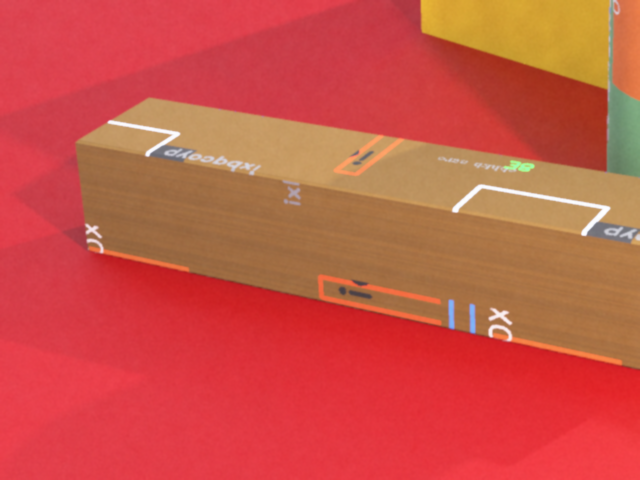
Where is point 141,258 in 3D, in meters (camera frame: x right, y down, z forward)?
(-0.057, 0.006, 0.565)

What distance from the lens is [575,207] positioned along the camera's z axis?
1.619ft

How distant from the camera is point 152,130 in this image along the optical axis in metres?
0.562

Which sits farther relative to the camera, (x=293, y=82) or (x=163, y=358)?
(x=293, y=82)

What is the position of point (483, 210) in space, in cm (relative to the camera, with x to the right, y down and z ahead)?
(4.6, -0.8, 49.5)

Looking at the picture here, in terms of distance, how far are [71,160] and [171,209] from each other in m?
0.108

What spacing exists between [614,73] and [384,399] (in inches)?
5.43

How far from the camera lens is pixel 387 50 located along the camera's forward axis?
735mm

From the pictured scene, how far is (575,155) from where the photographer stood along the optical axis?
2.052ft

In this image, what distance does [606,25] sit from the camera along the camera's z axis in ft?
2.202

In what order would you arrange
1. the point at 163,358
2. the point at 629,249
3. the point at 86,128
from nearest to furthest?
1. the point at 629,249
2. the point at 163,358
3. the point at 86,128

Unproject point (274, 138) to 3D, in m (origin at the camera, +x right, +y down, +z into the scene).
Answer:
(-0.014, -0.032, 0.551)

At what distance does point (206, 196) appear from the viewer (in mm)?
541

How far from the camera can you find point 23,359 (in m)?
0.513

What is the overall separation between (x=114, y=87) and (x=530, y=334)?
0.269m

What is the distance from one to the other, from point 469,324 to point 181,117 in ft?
0.408

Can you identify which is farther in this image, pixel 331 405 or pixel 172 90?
pixel 172 90

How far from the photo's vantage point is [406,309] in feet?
1.706

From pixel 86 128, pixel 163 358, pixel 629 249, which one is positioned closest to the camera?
pixel 629 249

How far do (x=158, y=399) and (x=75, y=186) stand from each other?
15.6 centimetres

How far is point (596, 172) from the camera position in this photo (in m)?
0.514

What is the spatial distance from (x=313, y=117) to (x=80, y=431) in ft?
0.747
